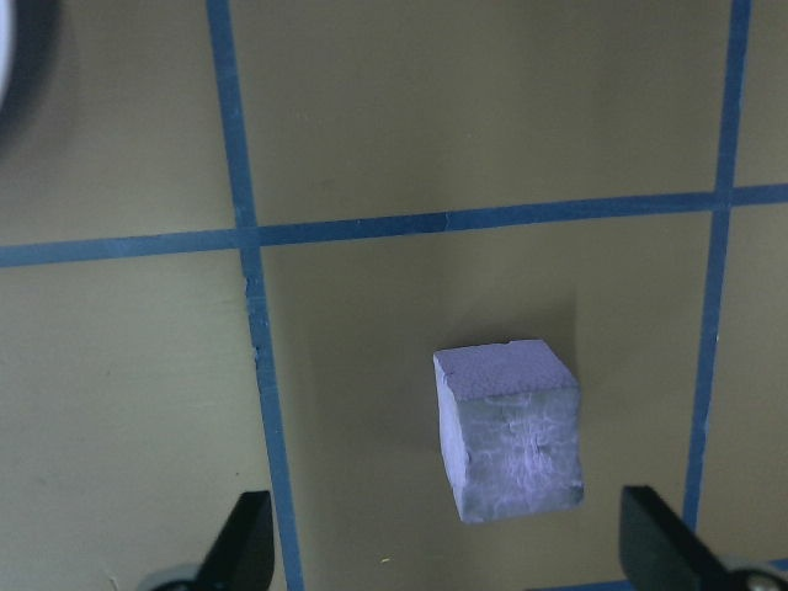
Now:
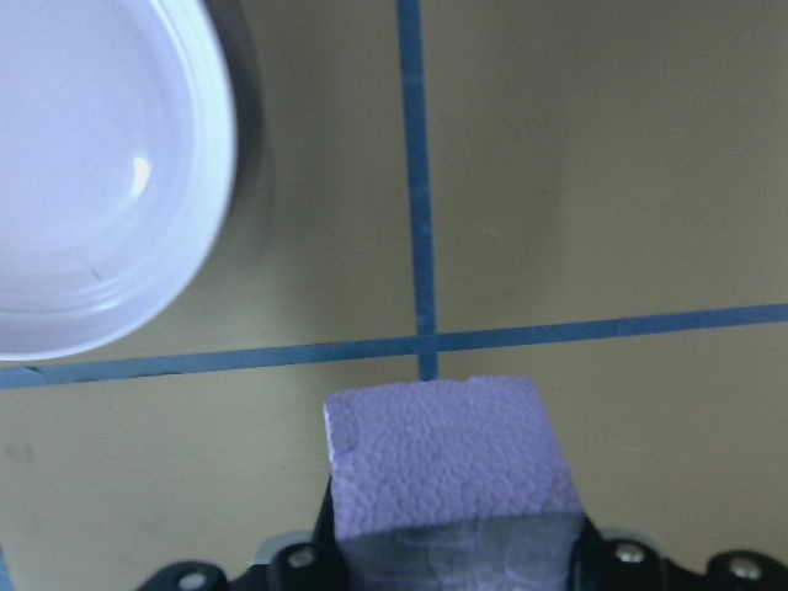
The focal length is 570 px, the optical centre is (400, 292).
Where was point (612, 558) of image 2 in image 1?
on the gripper
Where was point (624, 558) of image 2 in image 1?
on the gripper
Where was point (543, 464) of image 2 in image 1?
moved
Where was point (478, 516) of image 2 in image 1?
moved
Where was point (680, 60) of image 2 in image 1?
out of view
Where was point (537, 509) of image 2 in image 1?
moved
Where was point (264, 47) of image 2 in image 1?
out of view
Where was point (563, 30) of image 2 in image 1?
out of view
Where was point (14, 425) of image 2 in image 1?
out of view
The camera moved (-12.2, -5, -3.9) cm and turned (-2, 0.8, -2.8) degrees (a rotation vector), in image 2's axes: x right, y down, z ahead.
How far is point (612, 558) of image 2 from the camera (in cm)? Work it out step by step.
In image 1: it moves with the camera, so can't triangulate
Estimated depth ≈ 10.9 cm
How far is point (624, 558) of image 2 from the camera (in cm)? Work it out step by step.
In image 1: it moves with the camera, so can't triangulate
Estimated depth ≈ 10.8 cm
